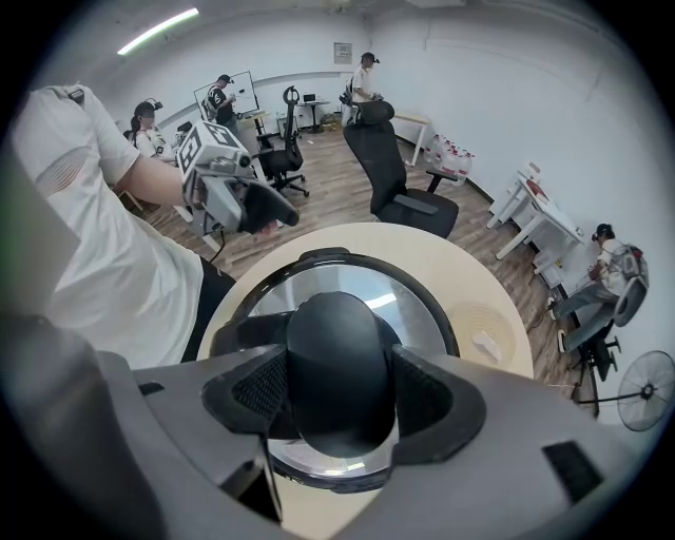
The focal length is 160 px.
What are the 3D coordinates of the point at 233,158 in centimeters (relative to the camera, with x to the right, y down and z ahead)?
(-15.3, -15.8, 17.5)

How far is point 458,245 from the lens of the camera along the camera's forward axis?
1.450 meters

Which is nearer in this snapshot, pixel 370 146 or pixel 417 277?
pixel 417 277

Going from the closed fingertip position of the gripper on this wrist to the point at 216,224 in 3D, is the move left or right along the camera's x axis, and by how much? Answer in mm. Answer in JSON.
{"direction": "left", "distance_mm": 182}

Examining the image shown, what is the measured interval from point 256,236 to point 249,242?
0.304ft

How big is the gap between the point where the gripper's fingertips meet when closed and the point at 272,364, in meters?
0.042

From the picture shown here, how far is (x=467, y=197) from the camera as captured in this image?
1.909 metres

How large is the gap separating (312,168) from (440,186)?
1985mm

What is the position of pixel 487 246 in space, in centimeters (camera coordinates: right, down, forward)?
(171.9, -26.6, 144.9)

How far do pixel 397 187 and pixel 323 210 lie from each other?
0.889 meters

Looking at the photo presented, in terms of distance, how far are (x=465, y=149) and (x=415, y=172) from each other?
101.7cm

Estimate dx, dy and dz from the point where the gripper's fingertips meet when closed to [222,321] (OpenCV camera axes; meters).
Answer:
(-0.311, 0.087, 0.251)

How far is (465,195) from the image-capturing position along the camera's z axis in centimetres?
193.0

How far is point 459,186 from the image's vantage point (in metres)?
2.064

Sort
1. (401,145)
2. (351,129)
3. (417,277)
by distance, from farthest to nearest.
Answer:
(401,145), (351,129), (417,277)

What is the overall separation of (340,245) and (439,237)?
1.150 feet

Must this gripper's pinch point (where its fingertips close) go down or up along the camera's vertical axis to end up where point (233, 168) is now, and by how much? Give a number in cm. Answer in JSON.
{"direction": "up", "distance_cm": 19.5}

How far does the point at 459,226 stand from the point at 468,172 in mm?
1410

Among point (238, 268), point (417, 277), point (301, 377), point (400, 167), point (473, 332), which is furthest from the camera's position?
point (238, 268)

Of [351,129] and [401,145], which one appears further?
[401,145]

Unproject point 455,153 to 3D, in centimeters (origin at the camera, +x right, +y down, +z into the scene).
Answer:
(173.1, -174.8, 176.5)

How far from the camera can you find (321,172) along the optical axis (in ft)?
7.022

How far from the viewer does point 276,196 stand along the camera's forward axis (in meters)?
0.220

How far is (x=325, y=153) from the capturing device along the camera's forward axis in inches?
100.24

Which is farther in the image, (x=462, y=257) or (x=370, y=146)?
(x=370, y=146)

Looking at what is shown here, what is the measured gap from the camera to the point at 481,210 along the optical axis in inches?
69.73

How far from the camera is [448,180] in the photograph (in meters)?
2.055
